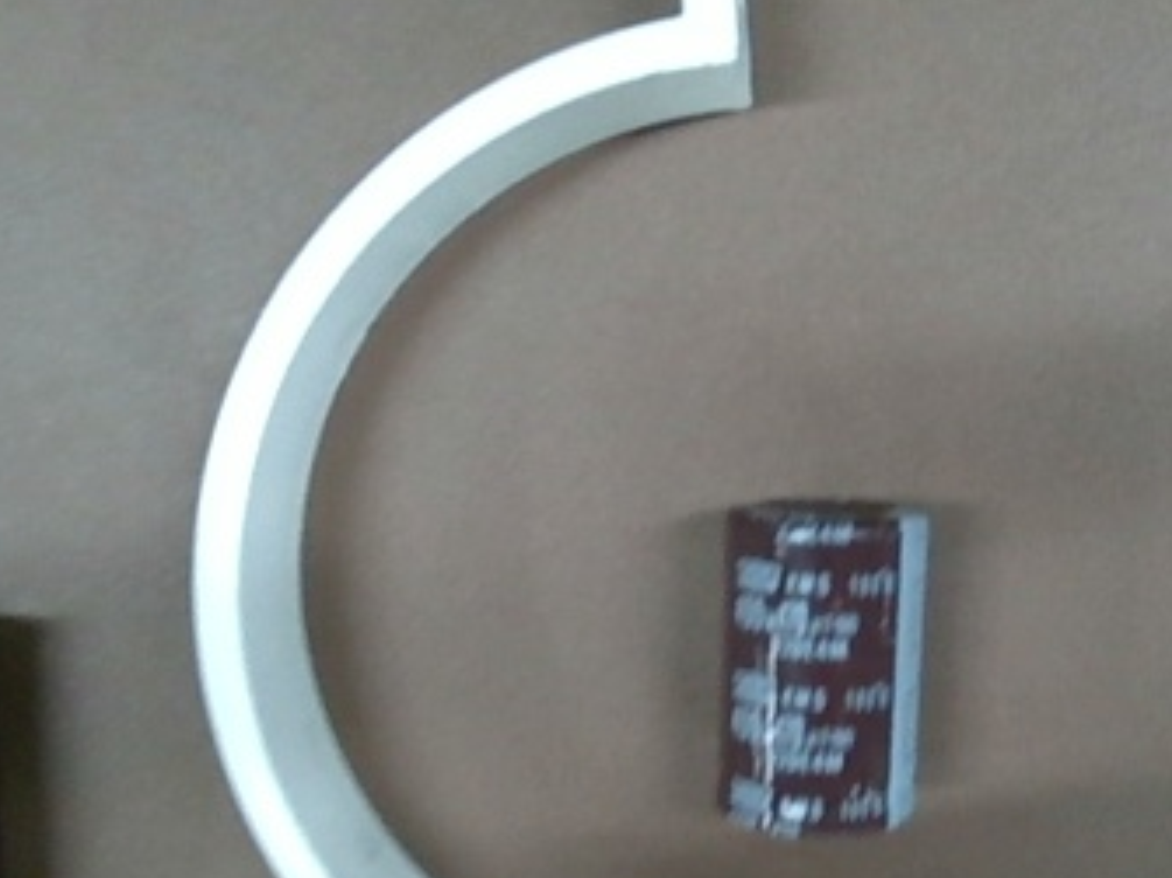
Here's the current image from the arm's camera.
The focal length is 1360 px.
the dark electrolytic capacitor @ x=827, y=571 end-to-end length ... 4.8 cm
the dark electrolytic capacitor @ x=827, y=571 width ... 2.8 cm
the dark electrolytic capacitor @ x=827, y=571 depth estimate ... 18.9 cm
